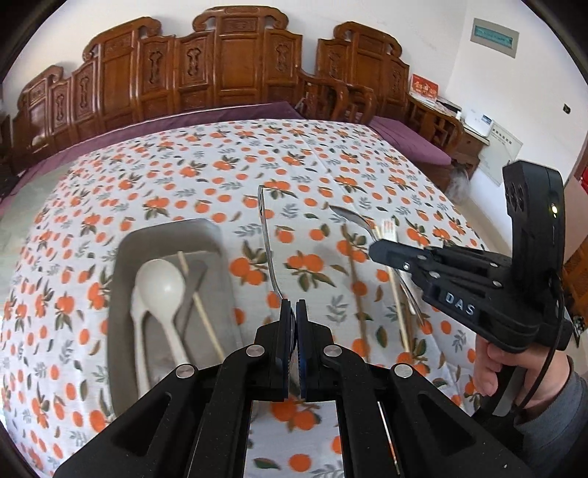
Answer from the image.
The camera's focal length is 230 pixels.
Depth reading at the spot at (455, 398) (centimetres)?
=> approximately 17.3 cm
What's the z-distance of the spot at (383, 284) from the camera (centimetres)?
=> approximately 27.2 cm
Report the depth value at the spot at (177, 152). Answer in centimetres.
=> approximately 42.8 cm
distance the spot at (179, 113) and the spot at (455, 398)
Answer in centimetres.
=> approximately 145.2 cm
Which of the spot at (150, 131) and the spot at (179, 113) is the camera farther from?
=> the spot at (179, 113)
